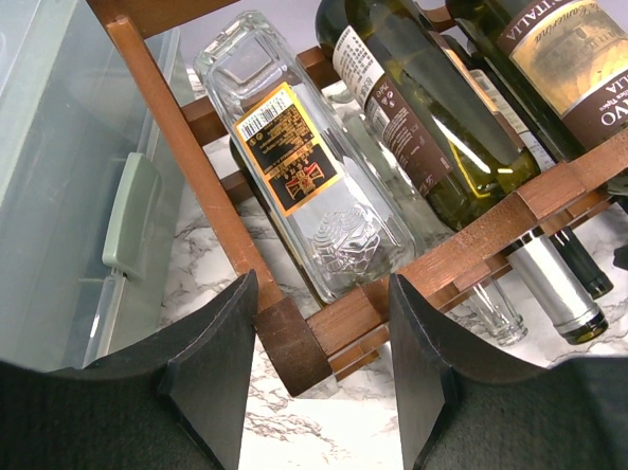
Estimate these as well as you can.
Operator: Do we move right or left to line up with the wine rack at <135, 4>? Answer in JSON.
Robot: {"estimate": "left"}
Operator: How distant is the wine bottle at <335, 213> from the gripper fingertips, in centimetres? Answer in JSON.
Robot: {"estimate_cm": 9.6}
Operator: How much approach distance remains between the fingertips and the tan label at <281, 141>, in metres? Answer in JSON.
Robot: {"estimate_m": 0.121}
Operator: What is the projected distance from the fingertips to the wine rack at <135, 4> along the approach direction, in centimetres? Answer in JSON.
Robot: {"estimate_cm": 14.7}
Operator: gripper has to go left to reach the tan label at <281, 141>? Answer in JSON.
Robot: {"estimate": true}
